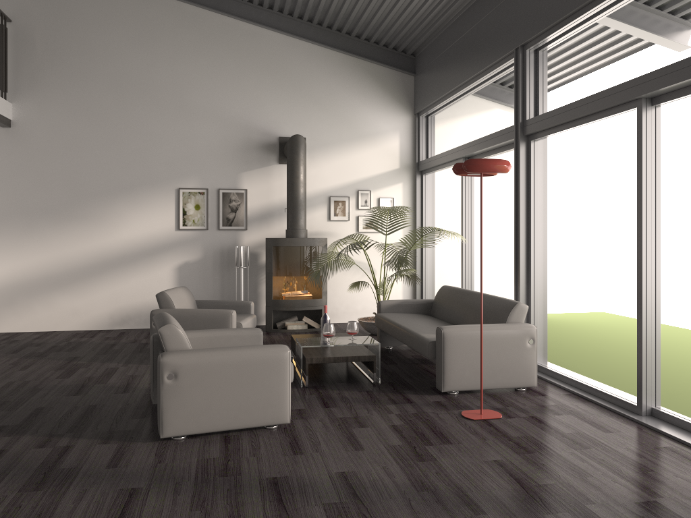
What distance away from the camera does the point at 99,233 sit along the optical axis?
8.05 meters

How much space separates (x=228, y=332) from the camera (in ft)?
15.0

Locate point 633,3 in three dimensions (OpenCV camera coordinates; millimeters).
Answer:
(2848, -2306, 5918)

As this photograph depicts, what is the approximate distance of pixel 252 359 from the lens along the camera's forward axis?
3.83 metres

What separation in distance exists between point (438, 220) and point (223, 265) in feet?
10.6

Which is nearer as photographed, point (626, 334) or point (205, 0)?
point (626, 334)

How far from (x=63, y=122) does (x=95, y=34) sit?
49.9 inches

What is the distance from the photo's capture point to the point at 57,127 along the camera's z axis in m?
7.95

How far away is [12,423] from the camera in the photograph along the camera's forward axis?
404 cm

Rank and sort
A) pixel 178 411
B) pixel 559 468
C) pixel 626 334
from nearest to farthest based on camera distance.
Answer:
pixel 559 468
pixel 178 411
pixel 626 334

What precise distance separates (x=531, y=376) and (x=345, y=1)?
16.9 feet

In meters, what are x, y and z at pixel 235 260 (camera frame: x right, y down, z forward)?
(-1.48, 0.33, 8.03)

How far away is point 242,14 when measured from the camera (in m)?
8.40

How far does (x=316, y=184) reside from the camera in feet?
28.3

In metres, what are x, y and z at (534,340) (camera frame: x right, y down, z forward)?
(1.54, 0.85, 4.86)

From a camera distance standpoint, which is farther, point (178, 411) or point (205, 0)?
point (205, 0)

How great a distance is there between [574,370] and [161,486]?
4029mm

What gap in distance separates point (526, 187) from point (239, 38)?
15.7 feet

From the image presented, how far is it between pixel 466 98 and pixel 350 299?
3494mm

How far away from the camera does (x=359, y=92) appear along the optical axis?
8735mm

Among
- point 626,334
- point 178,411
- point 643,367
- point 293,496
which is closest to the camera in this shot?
point 293,496

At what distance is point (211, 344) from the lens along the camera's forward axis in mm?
4526

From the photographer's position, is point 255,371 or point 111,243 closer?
point 255,371
